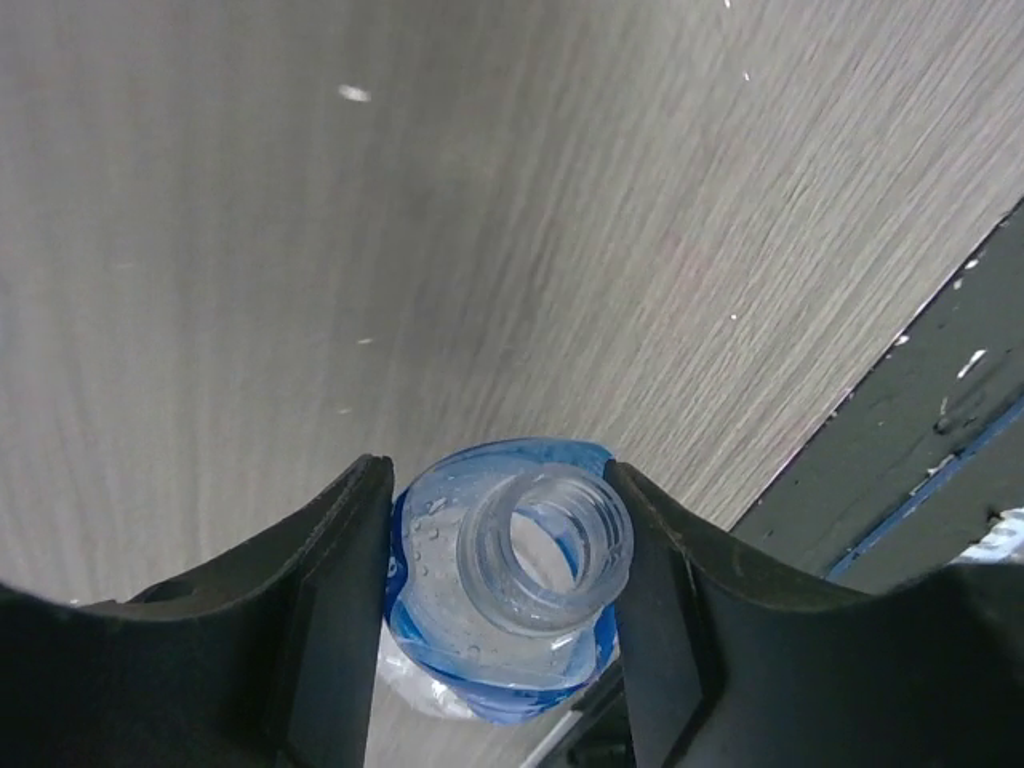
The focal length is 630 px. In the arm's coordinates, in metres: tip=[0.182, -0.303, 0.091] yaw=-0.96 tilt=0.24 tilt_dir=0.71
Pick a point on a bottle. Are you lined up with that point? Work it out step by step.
Bottle: at (524, 559)
Going straight down, the gripper lands at: (506, 310)
Error right in the image ≈ 0.007 m
Error up in the image ≈ -0.013 m
Image right, in the arm's axes = (cos(yaw), sin(yaw)) = (cos(-0.96), sin(-0.96)) = (0.574, -0.819)
Image up, in the arm's axes = (-sin(yaw), cos(yaw)) = (0.819, 0.574)
Move = error right * image right + error up * image up = 0.007 * (0.574, -0.819) + (-0.013) * (0.819, 0.574) = (-0.007, -0.013) m
Target = tip + move = (0.182, -0.303) + (-0.007, -0.013) = (0.175, -0.316) m
Length of the move = sqrt((-0.007)^2 + (-0.013)^2) = 0.015 m
Lined up (within 0.02 m)? 0.015 < 0.02, so yes
